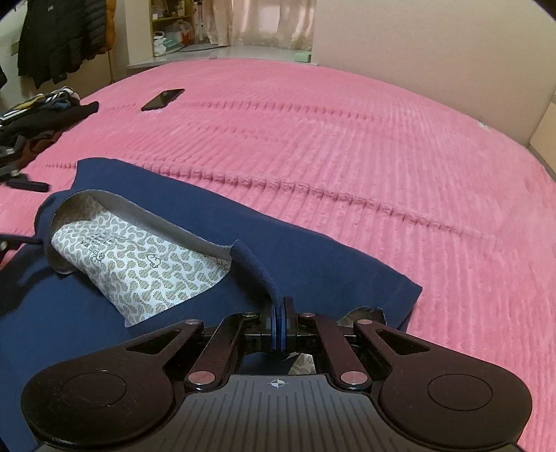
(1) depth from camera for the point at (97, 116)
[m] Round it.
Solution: 0.54
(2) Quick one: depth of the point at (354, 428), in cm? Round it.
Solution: 4
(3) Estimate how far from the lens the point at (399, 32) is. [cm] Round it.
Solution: 77
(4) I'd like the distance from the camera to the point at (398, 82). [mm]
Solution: 925
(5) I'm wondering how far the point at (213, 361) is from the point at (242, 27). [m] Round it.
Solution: 2.34
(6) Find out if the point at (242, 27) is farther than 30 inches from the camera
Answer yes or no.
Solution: Yes
